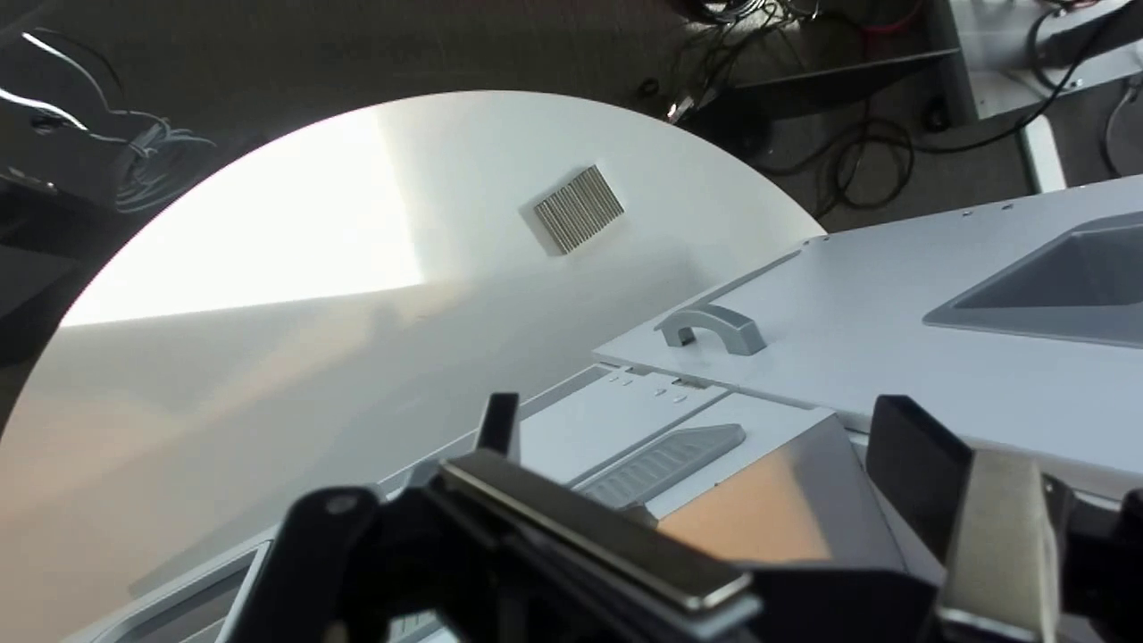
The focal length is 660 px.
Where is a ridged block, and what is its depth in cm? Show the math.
Location: (579, 209)
Opposite edges: (547, 232), (610, 187)
Span in pixels = sqrt((610 - 547)**2 + (232 - 187)**2) = 77 px
Physical span ~ 8.3 cm
Distance = focal length * physical span / span in pixels = 660 * 8.3 / 77 = 71.1 cm
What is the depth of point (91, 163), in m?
0.842
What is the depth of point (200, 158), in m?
0.937
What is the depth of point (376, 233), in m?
0.640
